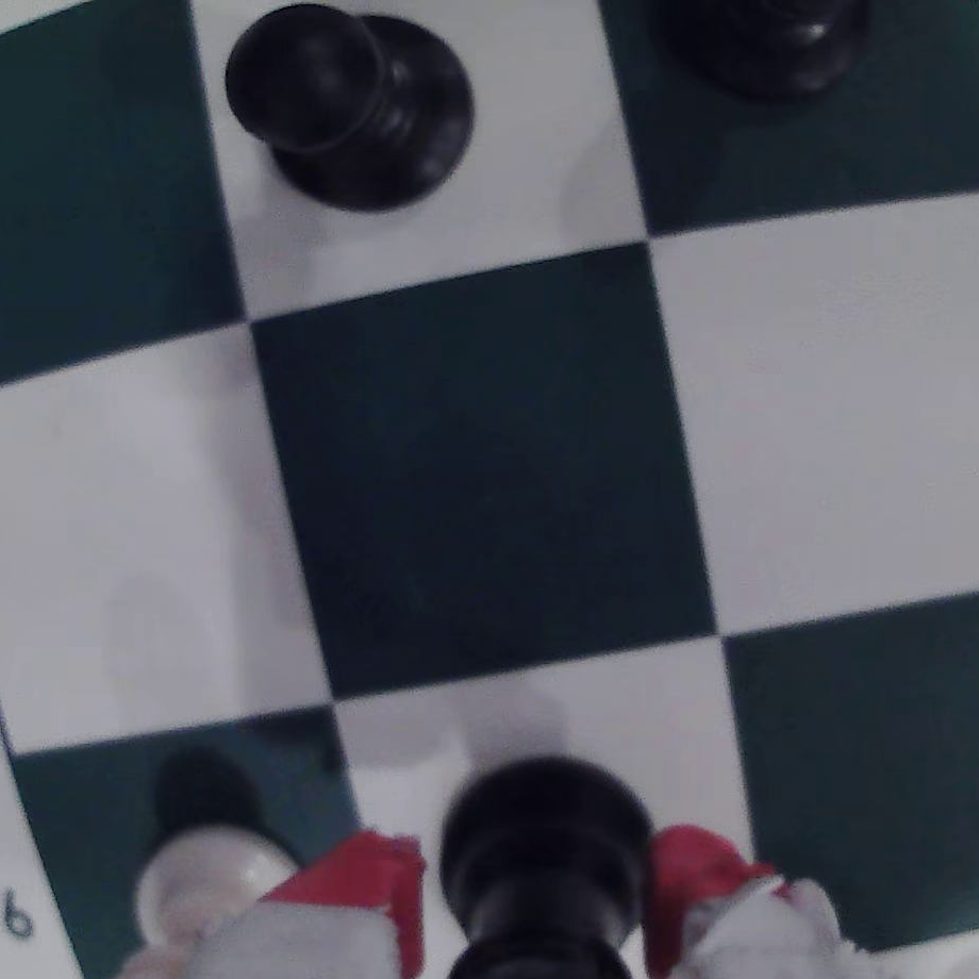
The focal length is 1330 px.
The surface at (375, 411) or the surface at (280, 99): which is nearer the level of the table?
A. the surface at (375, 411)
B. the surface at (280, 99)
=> A
